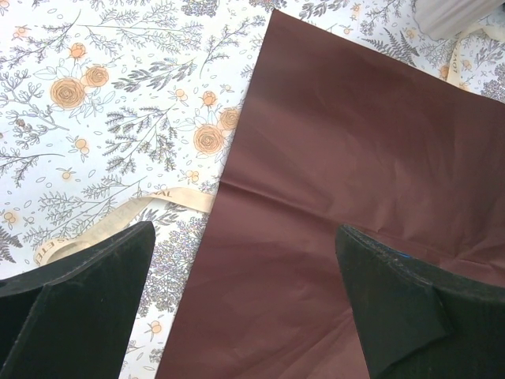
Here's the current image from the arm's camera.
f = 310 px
what sideways move puts the gripper in line with the cream ribbon at 53,250?

Best guess: 0.21 metres to the left.

Is the gripper going to be short of the cream ribbon at 53,250 even after moving 0.05 metres in the direction it points?

yes

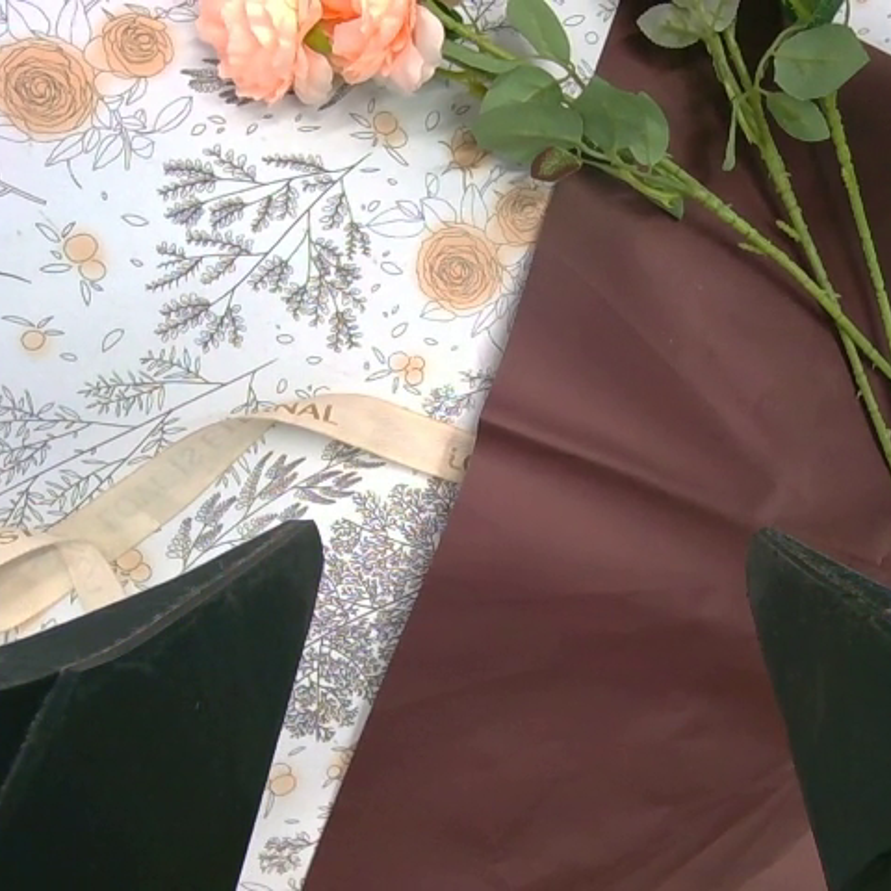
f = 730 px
what sideways move puts the gripper in line with the cream ribbon at 13,570?

Best guess: 0.21 metres to the left.

Is the gripper going to be short of the flower stem at 830,103 even after moving 0.1 metres in the direction it points?

yes

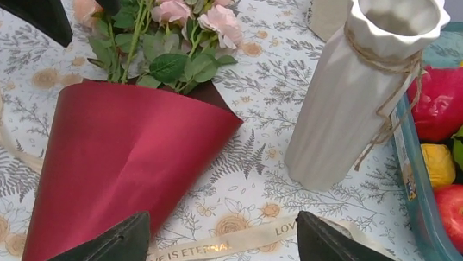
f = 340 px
what sideways move puts the gripper in line with the red paper at 130,147?

Best guess: 0.10 metres to the left.

Is the gripper going to be short of the cream ribbon at 264,235 even after moving 0.09 metres in the direction it points?

yes

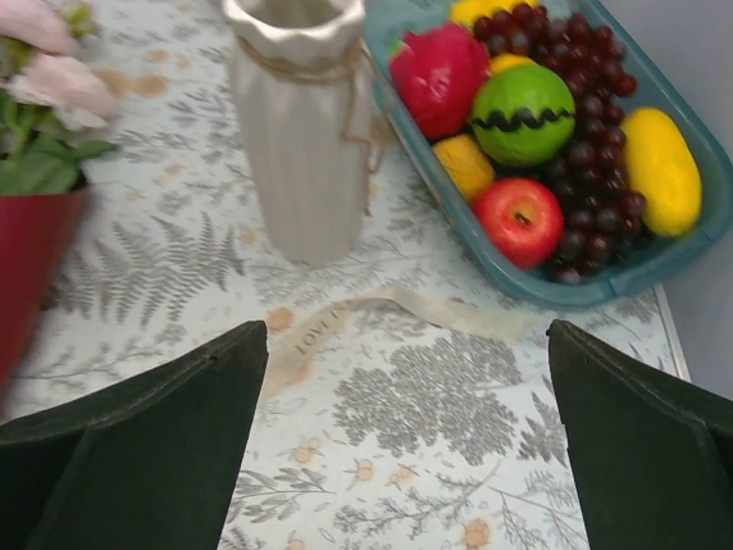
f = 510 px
what sideways move puts the gripper in line with the red paper at 35,222?

Best guess: 0.26 metres to the left.

Is the gripper going to be short of the red paper at 35,222 even after moving 0.3 metres in the direction it points?

no

